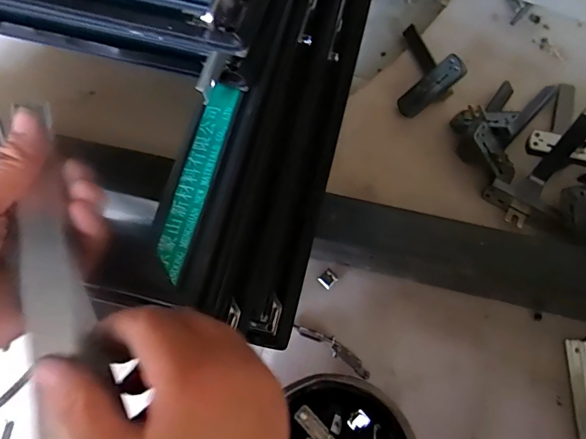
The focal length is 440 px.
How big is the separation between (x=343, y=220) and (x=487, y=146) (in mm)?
210

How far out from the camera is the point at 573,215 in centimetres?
51.4

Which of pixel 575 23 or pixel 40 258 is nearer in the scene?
pixel 40 258

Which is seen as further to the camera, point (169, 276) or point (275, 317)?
point (275, 317)

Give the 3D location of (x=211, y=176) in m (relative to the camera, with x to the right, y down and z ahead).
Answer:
(-0.052, -0.028, 0.291)

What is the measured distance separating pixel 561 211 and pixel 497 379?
220mm

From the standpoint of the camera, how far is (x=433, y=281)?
486 millimetres

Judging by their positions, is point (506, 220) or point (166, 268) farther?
point (506, 220)

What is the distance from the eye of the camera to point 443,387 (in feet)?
1.643

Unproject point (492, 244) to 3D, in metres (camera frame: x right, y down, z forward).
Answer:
(0.209, 0.026, 0.450)

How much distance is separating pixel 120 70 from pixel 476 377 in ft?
2.211

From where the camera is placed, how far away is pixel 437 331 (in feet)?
1.747

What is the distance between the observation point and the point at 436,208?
1.864 feet

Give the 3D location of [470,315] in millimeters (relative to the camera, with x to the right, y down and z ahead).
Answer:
(219, 118, 532)

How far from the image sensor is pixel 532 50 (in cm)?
63.7

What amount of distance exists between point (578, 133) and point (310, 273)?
1.143 ft

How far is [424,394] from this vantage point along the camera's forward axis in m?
0.503

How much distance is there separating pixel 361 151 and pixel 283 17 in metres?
0.289

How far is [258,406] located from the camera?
19.1cm

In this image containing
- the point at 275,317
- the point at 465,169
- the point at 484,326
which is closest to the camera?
the point at 275,317

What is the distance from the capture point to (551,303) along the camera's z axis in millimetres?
495

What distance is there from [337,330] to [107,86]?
520 mm

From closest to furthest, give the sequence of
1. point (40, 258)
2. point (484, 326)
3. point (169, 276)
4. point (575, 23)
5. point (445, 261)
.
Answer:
point (40, 258) < point (169, 276) < point (445, 261) < point (484, 326) < point (575, 23)
